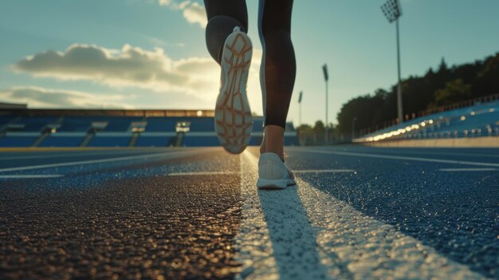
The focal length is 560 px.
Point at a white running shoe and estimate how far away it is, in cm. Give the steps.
Location: (234, 93)
Endpoints: (231, 152), (237, 26)
Size in the image = √((237 − 231)² + (152 − 26)²) = 126 px
Physical size ≈ 27.0 cm
Distance from the camera = focal length × physical size / size in the image = 560 × 27.0 / 126 = 120.0 cm
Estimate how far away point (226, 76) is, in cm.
119.9
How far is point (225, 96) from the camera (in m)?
1.199
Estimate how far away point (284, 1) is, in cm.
120.8
